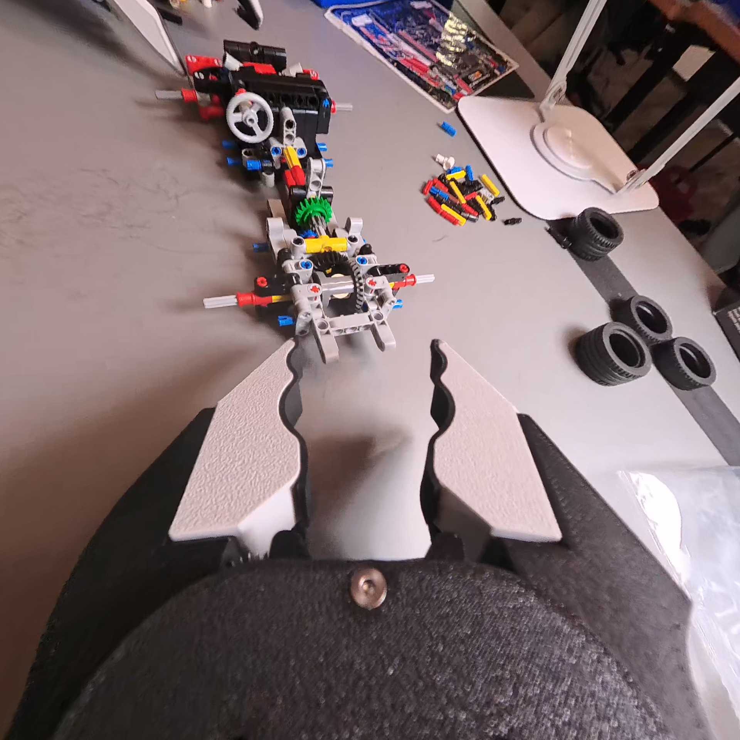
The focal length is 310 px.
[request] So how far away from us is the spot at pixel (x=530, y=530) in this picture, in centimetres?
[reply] About 6.2 centimetres
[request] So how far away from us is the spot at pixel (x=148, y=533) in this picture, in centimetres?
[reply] About 6.0 centimetres
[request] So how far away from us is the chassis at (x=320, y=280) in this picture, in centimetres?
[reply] About 16.3 centimetres
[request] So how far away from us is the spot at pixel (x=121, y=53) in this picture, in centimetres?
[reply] About 22.1 centimetres
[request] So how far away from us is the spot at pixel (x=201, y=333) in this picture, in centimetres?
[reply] About 16.3 centimetres
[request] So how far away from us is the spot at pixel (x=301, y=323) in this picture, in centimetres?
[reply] About 16.1 centimetres
